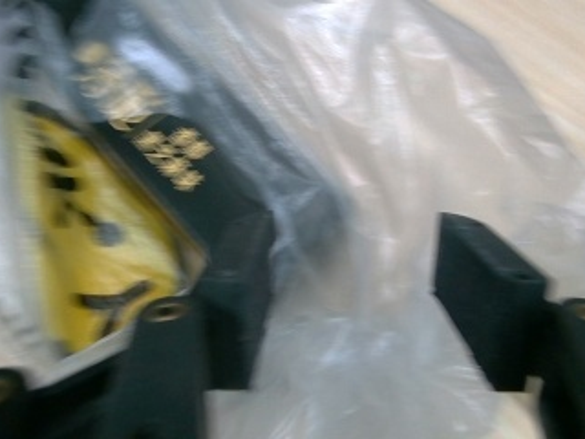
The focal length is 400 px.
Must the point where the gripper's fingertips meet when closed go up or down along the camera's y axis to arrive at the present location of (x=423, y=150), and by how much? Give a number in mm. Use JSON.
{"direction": "up", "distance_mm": 43}

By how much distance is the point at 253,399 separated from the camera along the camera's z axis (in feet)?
0.552

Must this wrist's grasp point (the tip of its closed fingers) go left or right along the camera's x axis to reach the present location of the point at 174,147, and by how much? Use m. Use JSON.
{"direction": "left", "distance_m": 0.072}

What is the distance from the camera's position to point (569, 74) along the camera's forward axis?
0.739ft

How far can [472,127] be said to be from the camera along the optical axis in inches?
8.42

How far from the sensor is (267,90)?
0.225 m

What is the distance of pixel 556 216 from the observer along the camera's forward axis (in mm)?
193

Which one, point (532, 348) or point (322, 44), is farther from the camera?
point (322, 44)

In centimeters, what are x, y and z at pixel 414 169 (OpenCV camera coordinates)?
(6.4, -2.6, 20.5)

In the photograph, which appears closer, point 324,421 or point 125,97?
point 324,421

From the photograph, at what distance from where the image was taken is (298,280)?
0.186 meters

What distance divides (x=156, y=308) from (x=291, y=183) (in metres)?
0.127

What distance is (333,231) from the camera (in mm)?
194

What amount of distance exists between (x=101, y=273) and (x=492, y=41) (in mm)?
254

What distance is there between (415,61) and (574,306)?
0.202m

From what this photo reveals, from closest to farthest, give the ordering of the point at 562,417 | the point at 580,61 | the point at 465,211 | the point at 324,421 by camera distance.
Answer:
the point at 562,417
the point at 324,421
the point at 465,211
the point at 580,61

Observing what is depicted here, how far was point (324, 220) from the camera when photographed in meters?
0.192

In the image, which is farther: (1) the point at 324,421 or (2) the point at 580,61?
(2) the point at 580,61

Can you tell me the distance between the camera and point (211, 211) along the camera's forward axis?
17.8cm

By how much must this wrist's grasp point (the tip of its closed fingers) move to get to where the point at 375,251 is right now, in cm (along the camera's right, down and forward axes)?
(2.4, 0.9, 7.8)

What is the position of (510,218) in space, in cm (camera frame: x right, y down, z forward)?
(11.0, -0.1, 19.3)

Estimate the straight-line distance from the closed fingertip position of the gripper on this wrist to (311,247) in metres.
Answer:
0.079

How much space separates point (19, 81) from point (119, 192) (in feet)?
0.284

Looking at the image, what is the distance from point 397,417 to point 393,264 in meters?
0.066

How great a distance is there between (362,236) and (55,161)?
6.05 inches

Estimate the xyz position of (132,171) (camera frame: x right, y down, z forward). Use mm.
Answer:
(-73, -22, 188)

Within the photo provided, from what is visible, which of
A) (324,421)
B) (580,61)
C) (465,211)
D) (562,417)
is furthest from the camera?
(580,61)
